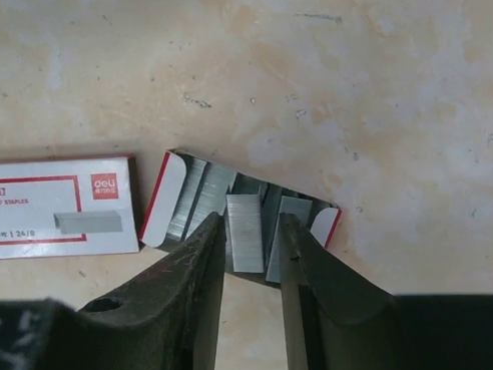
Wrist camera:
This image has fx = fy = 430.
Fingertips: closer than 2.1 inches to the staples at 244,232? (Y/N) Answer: Y.
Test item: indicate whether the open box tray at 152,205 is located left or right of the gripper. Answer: Left.
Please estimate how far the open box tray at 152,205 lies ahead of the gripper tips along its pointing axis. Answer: 1.6 centimetres.
